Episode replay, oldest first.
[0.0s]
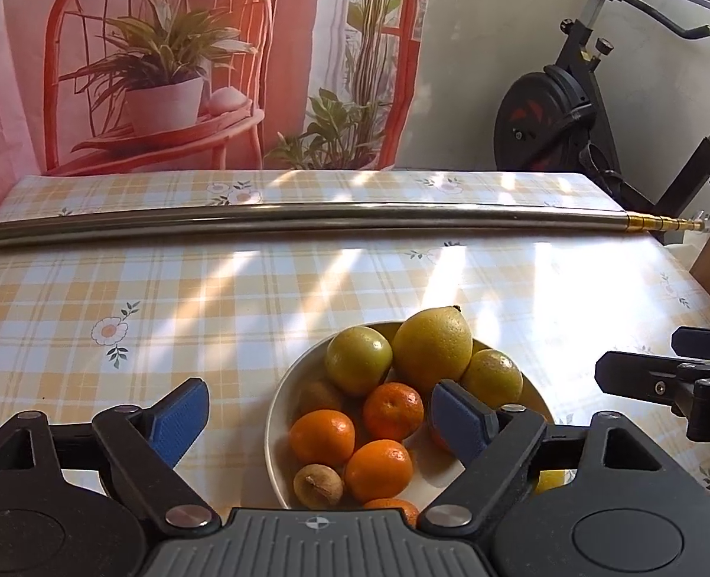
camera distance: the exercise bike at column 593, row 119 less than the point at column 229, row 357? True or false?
false
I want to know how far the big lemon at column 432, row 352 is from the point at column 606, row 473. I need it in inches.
8.6 inches
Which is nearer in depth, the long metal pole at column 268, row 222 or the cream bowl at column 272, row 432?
the cream bowl
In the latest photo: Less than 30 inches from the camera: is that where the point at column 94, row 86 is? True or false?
true
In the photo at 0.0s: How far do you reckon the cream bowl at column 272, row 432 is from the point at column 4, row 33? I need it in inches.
22.6 inches
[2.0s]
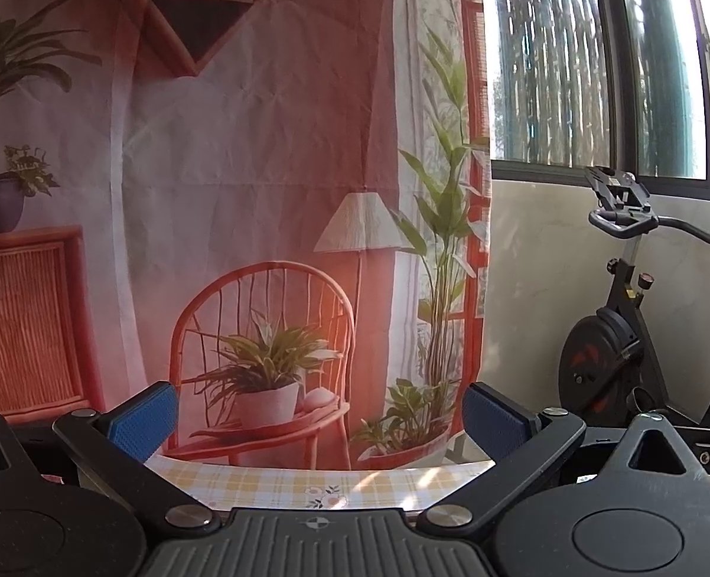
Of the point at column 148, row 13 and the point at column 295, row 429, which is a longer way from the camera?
the point at column 295, row 429
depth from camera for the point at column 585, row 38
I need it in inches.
63.1 inches
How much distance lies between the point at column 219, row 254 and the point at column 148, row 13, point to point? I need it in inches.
17.2 inches
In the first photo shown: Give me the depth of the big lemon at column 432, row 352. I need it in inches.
11.3 inches
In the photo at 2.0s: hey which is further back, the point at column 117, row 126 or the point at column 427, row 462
the point at column 427, row 462
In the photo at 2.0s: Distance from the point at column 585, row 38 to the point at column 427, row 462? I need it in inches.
74.7 inches
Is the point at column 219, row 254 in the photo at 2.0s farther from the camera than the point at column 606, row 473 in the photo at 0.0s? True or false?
true
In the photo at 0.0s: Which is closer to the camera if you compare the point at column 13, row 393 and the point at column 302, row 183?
the point at column 13, row 393
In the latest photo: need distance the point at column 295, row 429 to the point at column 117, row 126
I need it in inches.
26.6 inches
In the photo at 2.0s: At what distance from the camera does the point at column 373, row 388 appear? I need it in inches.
40.9 inches
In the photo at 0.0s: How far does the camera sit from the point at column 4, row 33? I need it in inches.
14.0 inches
